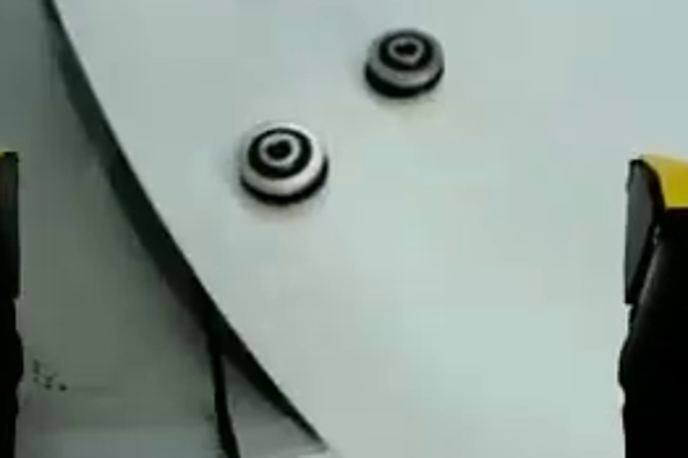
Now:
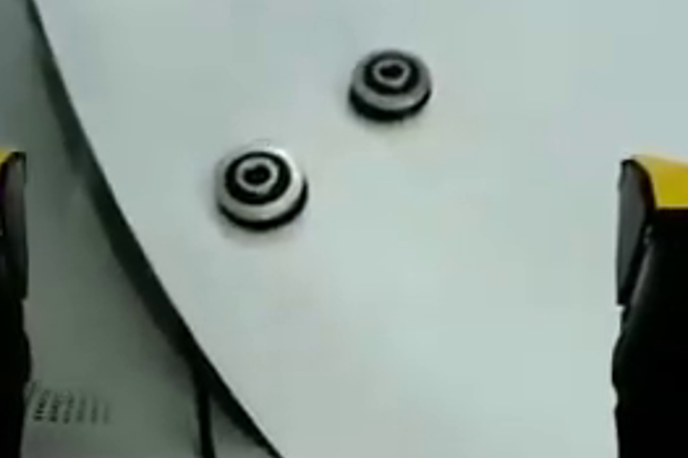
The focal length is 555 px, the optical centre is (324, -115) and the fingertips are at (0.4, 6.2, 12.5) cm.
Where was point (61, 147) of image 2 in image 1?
[78, 133]
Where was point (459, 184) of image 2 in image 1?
[472, 159]
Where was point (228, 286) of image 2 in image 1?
[251, 260]
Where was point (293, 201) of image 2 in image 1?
[314, 176]
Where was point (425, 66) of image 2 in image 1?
[438, 44]
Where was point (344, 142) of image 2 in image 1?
[359, 119]
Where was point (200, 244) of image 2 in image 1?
[222, 219]
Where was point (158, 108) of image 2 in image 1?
[175, 91]
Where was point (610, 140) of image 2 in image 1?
[616, 120]
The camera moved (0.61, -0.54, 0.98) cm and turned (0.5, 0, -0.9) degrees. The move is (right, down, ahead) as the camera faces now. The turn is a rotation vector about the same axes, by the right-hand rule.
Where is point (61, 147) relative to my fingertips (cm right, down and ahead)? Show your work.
In image 1: (78, 133)
Lens distortion: too large to triangulate
Estimated depth ≈ 25.9 cm
Right of the camera ≈ -14.7 cm
Down from the camera ≈ 14.6 cm
From the fingertips = (right, down, depth) - fingertips = (-14.7, 14.6, 25.9) - (0.4, 6.2, 12.5) = (-15.1, 8.4, 13.4) cm
Between the fingers? no
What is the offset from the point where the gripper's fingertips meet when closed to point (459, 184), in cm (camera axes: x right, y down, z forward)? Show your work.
In image 1: (472, 159)
Lens distortion: too large to triangulate
Estimated depth ≈ 23.6 cm
Right of the camera ≈ 6.5 cm
Down from the camera ≈ 14.6 cm
From the fingertips = (right, down, depth) - fingertips = (6.5, 14.6, 23.6) - (0.4, 6.2, 12.5) = (6.1, 8.4, 11.1) cm
Between the fingers? no
